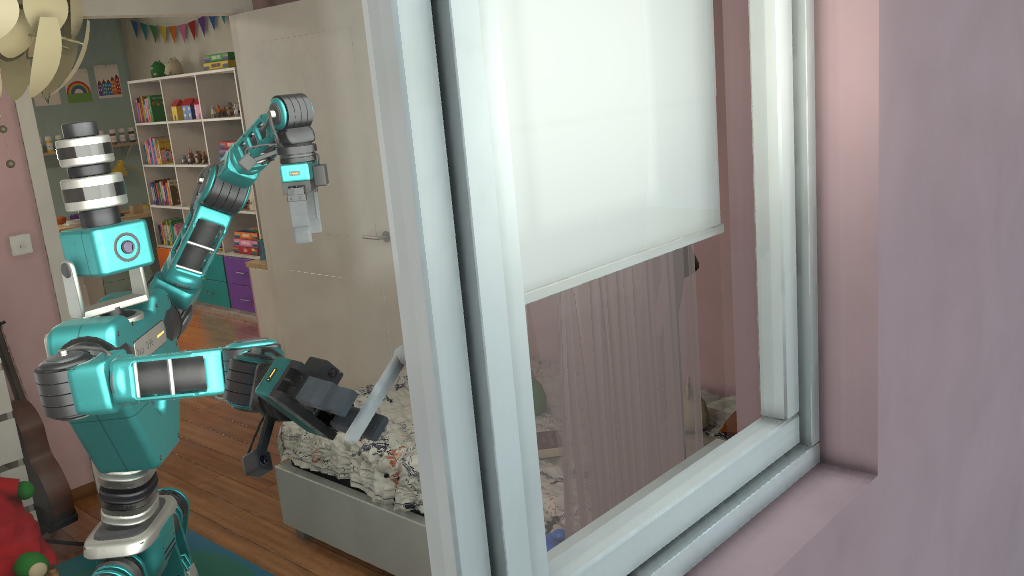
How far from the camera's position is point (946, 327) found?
1.72 meters

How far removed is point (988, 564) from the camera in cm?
210.2

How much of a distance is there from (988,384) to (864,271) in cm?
72.1

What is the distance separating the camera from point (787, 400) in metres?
1.52

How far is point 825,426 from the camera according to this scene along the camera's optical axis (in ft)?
5.16

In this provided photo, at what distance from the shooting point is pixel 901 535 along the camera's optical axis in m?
1.64

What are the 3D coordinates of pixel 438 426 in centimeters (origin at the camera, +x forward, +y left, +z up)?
(94.1, 7.6, -14.3)

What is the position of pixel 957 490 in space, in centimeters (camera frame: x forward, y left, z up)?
(187.1, -91.2, -41.4)

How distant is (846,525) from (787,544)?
0.16m

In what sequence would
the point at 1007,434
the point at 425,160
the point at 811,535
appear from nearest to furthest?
the point at 425,160 < the point at 811,535 < the point at 1007,434

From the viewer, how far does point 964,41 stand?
1.65 meters

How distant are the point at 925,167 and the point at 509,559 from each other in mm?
1034

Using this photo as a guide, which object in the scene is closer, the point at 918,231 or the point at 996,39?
the point at 918,231

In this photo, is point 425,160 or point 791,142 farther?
point 791,142

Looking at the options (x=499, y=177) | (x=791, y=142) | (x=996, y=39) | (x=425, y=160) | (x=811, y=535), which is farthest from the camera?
(x=996, y=39)

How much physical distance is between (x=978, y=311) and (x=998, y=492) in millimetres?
519

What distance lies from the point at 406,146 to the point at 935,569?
1.50m

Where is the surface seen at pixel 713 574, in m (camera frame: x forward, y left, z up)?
(1.283, -0.283, -0.402)

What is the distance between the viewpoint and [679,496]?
1305 millimetres

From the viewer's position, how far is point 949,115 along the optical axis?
162.7cm

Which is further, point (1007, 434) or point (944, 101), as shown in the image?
point (1007, 434)

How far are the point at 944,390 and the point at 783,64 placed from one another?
760 millimetres

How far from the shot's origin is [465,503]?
97.3 centimetres
